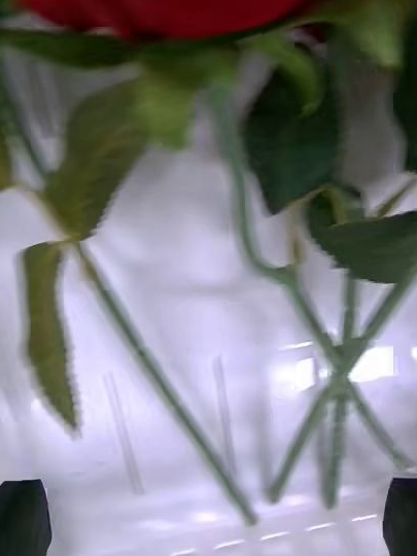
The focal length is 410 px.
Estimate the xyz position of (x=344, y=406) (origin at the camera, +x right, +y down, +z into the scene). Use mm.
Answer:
(71, 67, 208)

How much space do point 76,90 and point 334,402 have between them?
0.185 metres

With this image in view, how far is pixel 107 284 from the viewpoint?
17.6cm

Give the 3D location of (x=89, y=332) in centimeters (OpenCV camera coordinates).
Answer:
(-5.4, 2.4, 18.2)

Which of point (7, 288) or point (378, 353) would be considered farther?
point (378, 353)

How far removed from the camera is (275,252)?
0.181 metres

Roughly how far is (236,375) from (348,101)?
0.427 ft

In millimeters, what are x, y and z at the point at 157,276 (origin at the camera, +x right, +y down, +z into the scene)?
(-23, -1, 178)

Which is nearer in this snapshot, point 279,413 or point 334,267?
point 334,267

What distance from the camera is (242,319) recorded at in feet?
0.619

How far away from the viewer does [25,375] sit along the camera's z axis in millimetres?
184

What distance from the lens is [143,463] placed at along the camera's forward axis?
0.206 m

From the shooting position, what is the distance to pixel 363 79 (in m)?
0.162

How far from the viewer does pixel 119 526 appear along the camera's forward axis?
0.217m

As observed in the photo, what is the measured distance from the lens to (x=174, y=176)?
0.545 ft

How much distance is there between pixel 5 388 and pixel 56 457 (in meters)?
0.045

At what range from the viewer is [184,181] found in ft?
0.548

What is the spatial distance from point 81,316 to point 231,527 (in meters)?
0.146

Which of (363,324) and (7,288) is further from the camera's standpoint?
(363,324)

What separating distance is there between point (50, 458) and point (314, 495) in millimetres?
145
